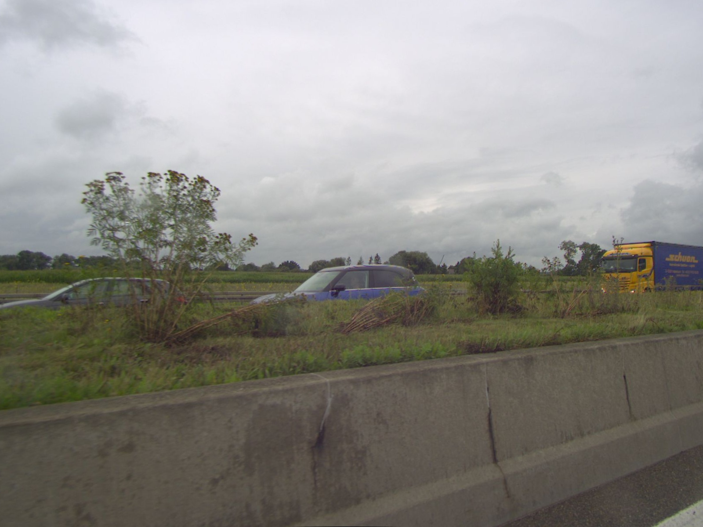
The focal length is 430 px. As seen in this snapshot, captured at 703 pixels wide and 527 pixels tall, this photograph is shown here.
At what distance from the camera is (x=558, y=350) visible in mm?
3164

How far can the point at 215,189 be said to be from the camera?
3728 mm

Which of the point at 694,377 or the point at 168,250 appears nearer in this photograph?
the point at 168,250

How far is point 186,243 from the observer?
12.3ft

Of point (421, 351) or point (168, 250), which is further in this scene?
point (168, 250)

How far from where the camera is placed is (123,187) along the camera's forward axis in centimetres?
363

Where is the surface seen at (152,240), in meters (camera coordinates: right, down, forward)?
(-1.66, -0.19, 3.59)

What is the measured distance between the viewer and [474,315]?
5227mm

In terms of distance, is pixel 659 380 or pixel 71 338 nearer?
pixel 71 338

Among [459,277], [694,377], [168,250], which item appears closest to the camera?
[168,250]

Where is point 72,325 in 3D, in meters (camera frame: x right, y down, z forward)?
(-2.55, 0.54, 3.93)

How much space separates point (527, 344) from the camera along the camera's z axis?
10.7 feet

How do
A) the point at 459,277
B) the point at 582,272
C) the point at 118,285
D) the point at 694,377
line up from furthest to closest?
the point at 582,272
the point at 459,277
the point at 694,377
the point at 118,285

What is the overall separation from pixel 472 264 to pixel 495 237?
1.40ft

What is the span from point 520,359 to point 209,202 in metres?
2.71

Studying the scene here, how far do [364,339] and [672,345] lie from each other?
3.02 metres

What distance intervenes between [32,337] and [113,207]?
1124mm

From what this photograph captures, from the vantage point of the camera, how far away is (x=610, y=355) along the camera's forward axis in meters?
3.47

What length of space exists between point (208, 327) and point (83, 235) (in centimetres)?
116

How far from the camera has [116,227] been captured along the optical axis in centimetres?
349

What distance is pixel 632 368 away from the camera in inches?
141

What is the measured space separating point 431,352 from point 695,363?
3114mm

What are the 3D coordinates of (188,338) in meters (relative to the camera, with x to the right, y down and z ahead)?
(-1.31, 0.58, 3.47)
